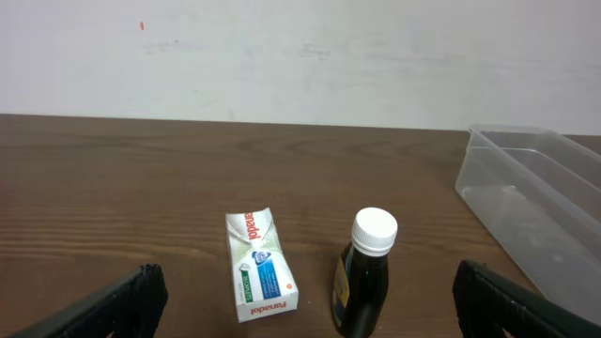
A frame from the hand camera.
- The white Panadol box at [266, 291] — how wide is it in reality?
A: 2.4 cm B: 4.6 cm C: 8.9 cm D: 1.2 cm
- B
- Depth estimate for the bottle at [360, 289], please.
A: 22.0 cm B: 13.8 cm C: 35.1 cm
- A
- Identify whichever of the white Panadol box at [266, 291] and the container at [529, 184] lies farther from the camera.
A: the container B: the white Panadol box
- A
